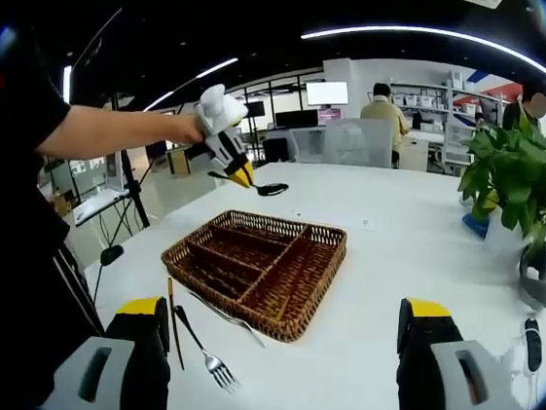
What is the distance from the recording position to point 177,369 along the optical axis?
206mm

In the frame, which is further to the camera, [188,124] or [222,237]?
[222,237]

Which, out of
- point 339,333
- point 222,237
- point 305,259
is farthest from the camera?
point 222,237

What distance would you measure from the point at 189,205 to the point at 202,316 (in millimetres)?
593

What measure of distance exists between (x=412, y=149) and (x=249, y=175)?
8.714 ft

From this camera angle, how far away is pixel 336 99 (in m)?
2.75

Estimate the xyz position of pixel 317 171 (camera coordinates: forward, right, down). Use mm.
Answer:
(1023, 228, -170)

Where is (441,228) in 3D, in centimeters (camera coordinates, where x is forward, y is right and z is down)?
(43.7, 47.9, 6.4)

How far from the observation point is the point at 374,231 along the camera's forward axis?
0.49 meters

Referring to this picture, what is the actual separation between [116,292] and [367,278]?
58.8 cm

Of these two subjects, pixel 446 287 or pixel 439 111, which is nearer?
pixel 446 287

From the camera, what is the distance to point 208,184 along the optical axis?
4.21m

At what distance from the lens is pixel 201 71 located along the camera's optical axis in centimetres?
428.2

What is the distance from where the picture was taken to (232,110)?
1.053 ft

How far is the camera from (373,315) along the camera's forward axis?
10.91 inches

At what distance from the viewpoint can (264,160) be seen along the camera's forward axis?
16.773ft

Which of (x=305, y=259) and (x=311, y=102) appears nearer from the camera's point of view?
(x=305, y=259)

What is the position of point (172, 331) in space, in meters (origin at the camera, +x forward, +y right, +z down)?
(0.278, -0.179, 0.220)

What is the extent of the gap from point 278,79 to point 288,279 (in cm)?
621.0

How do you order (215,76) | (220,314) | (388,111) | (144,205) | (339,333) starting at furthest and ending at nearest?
(215,76) > (144,205) > (388,111) > (220,314) > (339,333)

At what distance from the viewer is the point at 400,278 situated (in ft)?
1.11

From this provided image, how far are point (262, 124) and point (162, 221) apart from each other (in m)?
5.63

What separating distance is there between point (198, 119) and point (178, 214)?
524mm
